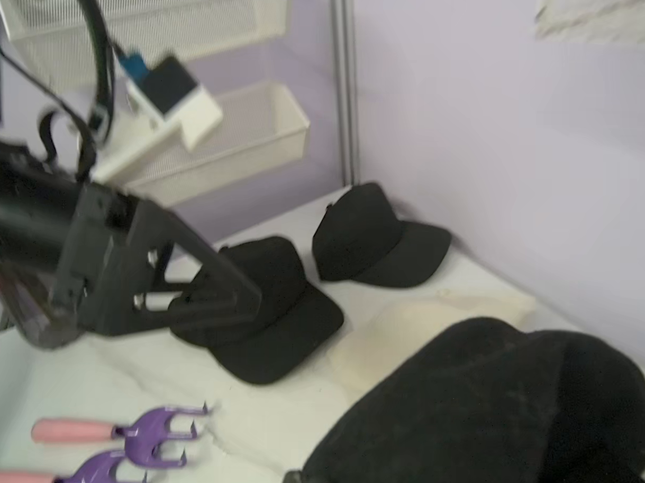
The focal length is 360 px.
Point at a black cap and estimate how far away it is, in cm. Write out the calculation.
Position in the image: (370, 247)
Edge pixels: (325, 215), (424, 281)
Size in pixels = √((424 − 325)² + (281 − 215)²) = 119 px
Actual size ≈ 18.4 cm
Depth = focal length × actual size ÷ size in pixels = 360 × 18.4 ÷ 119 = 55.7 cm
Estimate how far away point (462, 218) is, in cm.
59.0
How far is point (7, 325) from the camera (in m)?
0.622
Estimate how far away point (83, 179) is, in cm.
20.7
